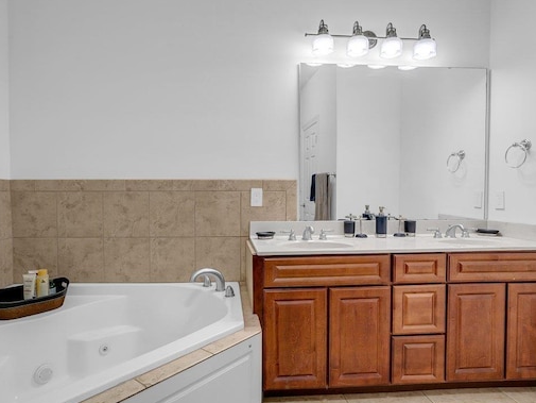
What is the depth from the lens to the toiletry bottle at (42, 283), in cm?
202.9
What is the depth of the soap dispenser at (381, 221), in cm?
244.1
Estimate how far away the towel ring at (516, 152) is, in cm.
225.4
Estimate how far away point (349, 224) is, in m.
2.432
